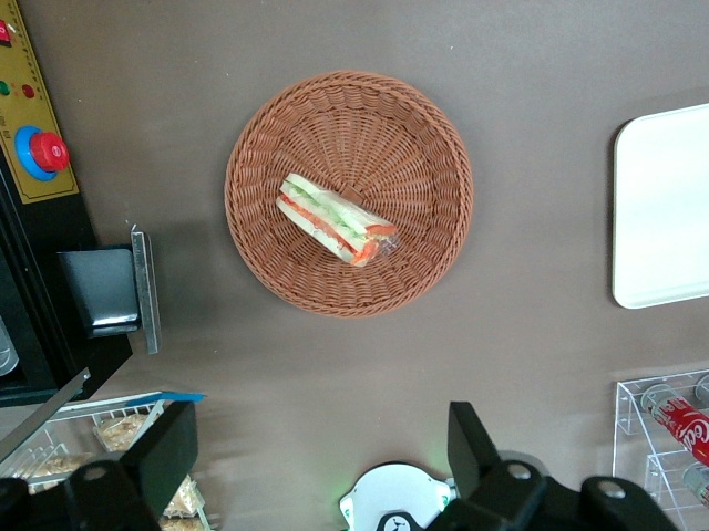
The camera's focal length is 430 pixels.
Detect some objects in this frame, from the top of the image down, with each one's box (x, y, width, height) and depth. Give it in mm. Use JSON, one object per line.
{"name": "brown wicker basket", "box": [225, 71, 248, 246], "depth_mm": 521}
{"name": "white tray", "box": [613, 104, 96, 205], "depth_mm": 594}
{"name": "wrapped sandwich", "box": [277, 174, 120, 93], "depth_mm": 454}
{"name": "clear acrylic rack", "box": [613, 369, 96, 162], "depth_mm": 716}
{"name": "red soda bottle", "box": [640, 384, 69, 83], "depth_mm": 590}
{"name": "white wire basket", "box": [0, 393, 218, 138], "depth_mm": 675}
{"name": "packaged food", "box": [94, 414, 53, 37], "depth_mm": 637}
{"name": "packaged food", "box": [13, 454, 79, 39], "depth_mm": 628}

